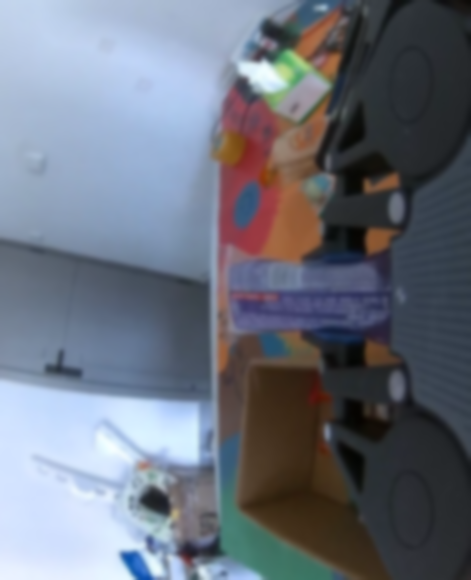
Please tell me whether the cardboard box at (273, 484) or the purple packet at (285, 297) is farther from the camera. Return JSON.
{"result": "cardboard box"}
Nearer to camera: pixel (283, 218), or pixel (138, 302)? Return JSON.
{"result": "pixel (283, 218)"}
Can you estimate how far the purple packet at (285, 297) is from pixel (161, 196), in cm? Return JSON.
{"result_cm": 134.5}
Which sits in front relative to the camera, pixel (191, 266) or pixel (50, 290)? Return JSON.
{"result": "pixel (50, 290)"}
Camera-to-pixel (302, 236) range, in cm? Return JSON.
{"result_cm": 40.0}
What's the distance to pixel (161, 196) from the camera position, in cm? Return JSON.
{"result_cm": 135.4}
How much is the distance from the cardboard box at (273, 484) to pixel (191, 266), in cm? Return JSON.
{"result_cm": 183.0}
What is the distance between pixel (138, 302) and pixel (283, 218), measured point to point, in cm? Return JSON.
{"result_cm": 168.4}
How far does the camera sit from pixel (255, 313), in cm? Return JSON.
{"result_cm": 15.6}
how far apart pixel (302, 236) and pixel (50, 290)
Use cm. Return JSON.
{"result_cm": 177.5}
